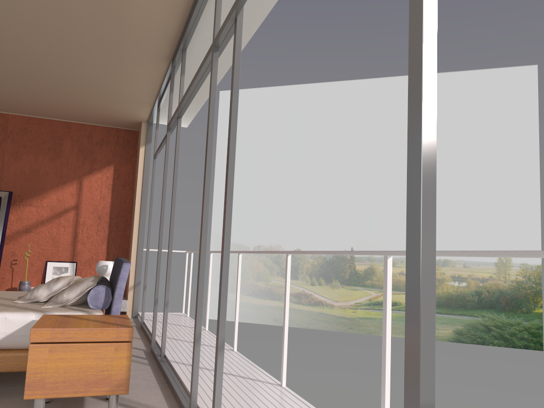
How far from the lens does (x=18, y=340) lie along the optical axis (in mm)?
3255

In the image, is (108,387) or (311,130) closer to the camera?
(108,387)

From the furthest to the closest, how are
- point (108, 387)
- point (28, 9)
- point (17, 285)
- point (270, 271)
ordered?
point (270, 271) > point (17, 285) > point (28, 9) > point (108, 387)

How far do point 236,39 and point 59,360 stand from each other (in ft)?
6.86

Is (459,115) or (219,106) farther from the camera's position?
(219,106)

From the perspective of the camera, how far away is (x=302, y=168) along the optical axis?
24596 millimetres

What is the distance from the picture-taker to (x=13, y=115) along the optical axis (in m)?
7.60

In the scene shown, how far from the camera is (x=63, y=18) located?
14.4 feet

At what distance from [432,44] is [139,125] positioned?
7.49 m

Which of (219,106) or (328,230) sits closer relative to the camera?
(328,230)

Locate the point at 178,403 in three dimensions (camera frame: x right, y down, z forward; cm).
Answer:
(-64, 135, 320)

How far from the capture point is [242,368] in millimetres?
4016

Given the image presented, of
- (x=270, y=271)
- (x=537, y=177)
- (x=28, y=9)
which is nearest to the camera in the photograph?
(x=28, y=9)

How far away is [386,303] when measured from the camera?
7.69 ft

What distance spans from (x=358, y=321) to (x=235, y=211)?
8581 millimetres

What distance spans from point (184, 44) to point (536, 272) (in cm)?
2055

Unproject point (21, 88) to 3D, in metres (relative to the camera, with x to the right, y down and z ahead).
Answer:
(-3.41, -1.57, 6.42)

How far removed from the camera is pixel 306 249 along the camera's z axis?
24.0 m

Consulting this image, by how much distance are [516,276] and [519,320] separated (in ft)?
6.12

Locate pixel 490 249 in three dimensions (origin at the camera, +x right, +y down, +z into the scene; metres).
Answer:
(9.79, 2.06, 21.16)

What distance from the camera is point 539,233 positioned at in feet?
67.5

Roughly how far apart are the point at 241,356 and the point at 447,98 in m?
21.1

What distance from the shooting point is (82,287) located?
377cm
